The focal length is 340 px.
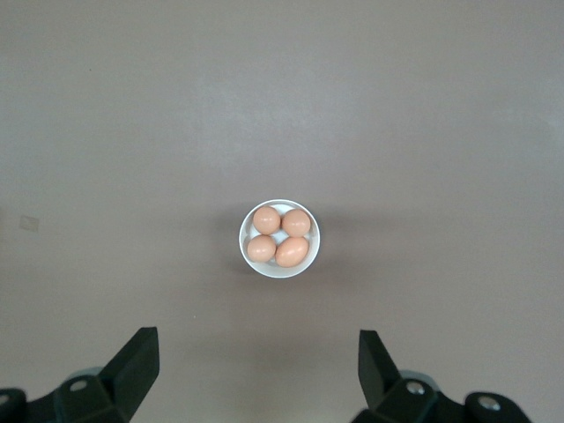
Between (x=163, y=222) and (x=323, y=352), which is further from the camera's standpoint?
(x=323, y=352)

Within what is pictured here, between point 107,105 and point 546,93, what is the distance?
680 mm

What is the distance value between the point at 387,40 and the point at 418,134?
0.149 m

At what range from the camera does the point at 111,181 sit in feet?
1.754

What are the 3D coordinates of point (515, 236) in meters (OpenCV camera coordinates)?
(0.383, 0.039, 0.560)

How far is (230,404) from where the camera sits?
0.598 m

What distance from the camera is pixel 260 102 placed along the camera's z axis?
521 mm

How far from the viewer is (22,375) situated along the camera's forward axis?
581 millimetres

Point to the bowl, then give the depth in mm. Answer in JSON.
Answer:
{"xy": [248, 256], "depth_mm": 511}

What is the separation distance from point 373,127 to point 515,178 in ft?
0.816

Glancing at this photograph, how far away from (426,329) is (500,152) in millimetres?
315

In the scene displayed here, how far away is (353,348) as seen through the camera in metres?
0.586

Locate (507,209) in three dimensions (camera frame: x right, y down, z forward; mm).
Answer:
(364, -6, 553)

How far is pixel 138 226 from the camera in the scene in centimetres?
54.6

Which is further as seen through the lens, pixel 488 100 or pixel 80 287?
pixel 80 287

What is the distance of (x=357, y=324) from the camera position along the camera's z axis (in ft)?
1.899

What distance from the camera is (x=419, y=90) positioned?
52.2 cm
